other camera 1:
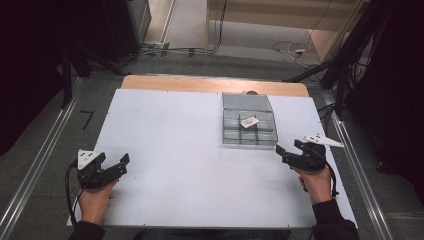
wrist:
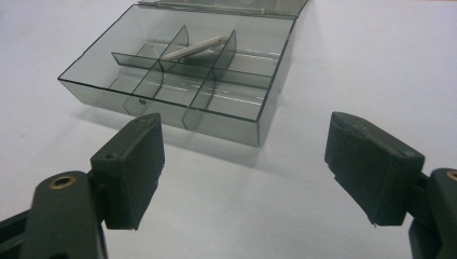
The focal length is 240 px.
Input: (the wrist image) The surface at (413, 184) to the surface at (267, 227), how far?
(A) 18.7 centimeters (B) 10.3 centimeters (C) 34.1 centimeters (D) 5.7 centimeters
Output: B
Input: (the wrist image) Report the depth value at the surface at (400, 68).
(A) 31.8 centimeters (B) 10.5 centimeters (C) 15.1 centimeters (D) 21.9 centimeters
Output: D
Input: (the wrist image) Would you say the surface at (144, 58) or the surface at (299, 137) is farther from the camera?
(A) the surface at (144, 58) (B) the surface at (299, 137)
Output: A
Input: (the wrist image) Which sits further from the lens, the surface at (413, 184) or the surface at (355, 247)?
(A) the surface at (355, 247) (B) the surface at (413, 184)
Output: A
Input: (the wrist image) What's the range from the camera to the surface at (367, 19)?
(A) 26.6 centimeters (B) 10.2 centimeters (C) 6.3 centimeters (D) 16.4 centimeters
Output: A
